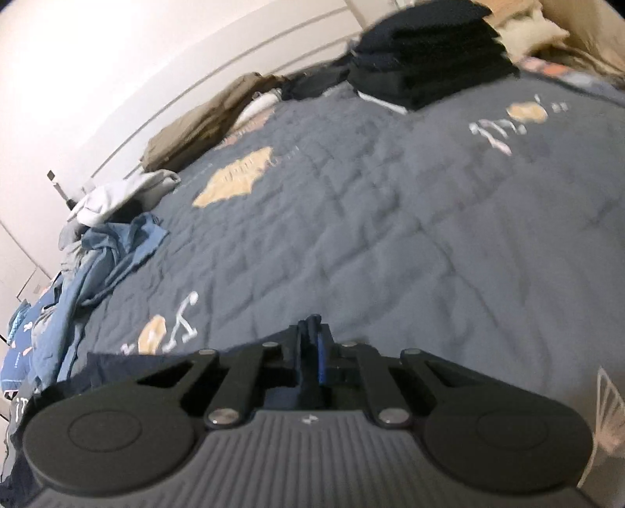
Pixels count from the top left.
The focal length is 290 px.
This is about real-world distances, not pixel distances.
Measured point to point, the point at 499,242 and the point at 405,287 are 7.2 cm apart.
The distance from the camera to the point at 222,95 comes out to 102.8 cm.
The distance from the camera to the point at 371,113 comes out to 46.3 cm.
